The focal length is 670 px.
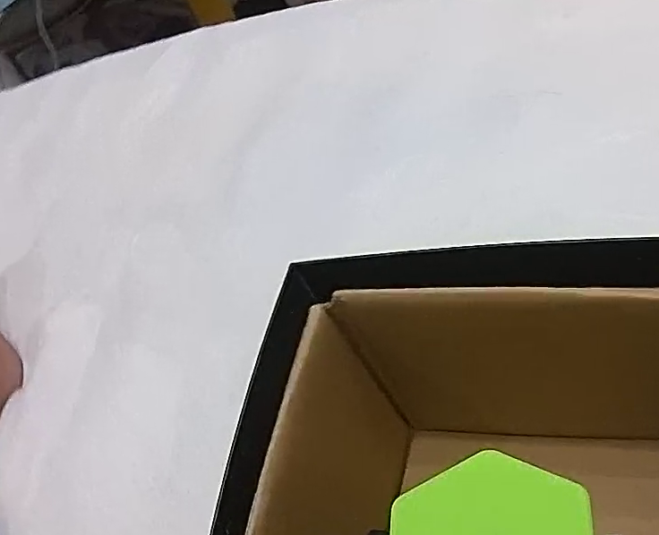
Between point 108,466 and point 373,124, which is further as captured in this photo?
point 373,124

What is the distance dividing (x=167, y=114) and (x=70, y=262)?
0.564ft

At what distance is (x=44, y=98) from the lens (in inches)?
32.00

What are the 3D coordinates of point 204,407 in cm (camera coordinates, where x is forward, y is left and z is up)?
(36.4, 7.1, -7.5)

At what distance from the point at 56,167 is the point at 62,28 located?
0.920 meters

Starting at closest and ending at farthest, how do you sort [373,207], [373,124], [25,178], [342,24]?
1. [373,207]
2. [373,124]
3. [342,24]
4. [25,178]

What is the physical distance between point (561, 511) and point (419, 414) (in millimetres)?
147

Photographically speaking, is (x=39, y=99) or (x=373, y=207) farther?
(x=39, y=99)

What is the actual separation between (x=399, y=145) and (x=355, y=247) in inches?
3.54

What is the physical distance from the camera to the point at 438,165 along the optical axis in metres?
0.418

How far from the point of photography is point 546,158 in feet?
1.269

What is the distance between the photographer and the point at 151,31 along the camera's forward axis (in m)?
1.563

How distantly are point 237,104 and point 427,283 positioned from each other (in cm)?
31.9

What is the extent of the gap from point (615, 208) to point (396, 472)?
19.4 centimetres

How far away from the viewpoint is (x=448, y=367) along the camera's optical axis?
236mm

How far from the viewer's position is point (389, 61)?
0.522 meters

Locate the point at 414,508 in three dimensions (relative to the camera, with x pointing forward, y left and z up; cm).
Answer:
(13.0, -1.6, -4.9)

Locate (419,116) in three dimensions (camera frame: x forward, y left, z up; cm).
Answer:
(45.9, -5.9, 10.6)

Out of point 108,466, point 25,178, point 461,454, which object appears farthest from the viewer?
point 25,178

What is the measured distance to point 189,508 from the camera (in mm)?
325

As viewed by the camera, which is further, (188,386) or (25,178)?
(25,178)

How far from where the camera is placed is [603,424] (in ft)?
0.768

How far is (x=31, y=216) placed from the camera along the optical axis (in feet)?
2.039
